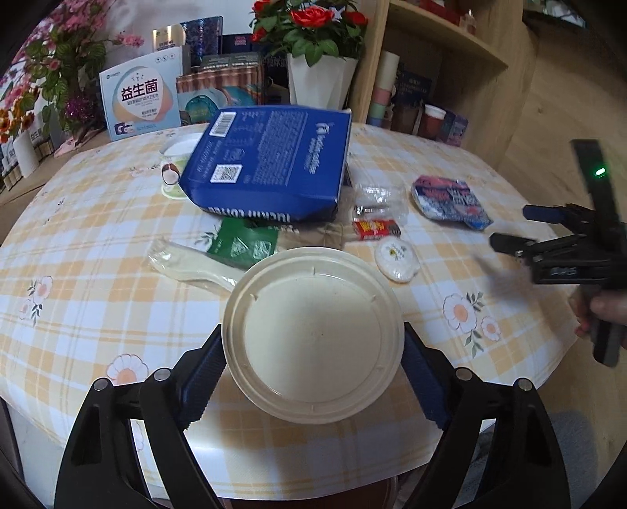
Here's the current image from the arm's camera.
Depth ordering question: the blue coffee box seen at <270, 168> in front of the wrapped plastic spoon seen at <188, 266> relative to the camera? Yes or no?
No
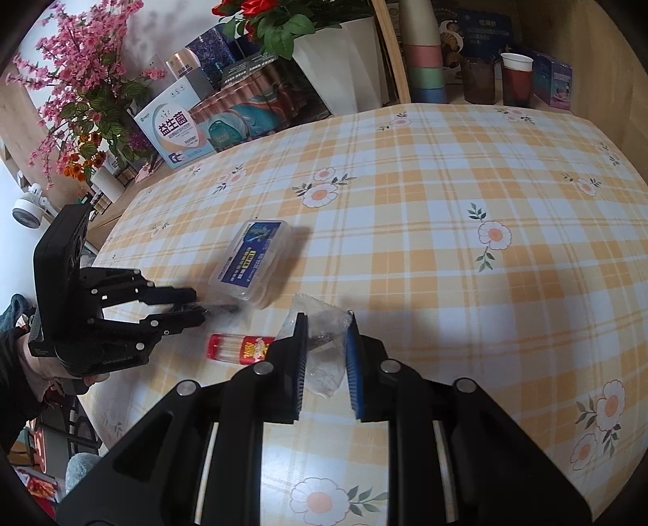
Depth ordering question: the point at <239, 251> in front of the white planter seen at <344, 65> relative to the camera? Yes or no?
Yes
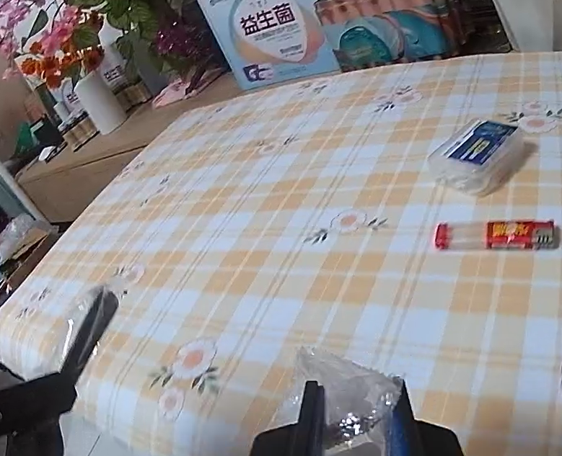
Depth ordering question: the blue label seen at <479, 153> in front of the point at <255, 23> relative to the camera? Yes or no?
Yes
